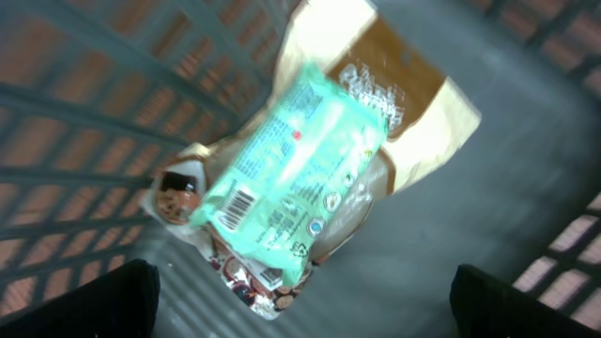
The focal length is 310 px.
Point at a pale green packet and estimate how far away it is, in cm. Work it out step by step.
Pixel: (272, 201)
Opposite edges: (241, 254), (346, 93)
Apparent size = √((346 − 241)² + (254 − 93)²) = 192 px
Real size ≈ 12.2 cm
Distance = focal length × real size / apparent size = 310 × 12.2 / 192 = 19.7 cm
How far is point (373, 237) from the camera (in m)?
0.239
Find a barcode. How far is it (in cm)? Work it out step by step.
Pixel: (240, 202)
Opposite edges: (225, 226), (246, 193)
Apparent size = √((246 − 225)² + (226 − 193)²) = 39 px
Real size ≈ 2.4 cm
Distance = focal length × real size / apparent size = 310 × 2.4 / 39 = 19.1 cm
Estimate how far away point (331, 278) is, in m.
0.244
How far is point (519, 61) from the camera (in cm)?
22.5
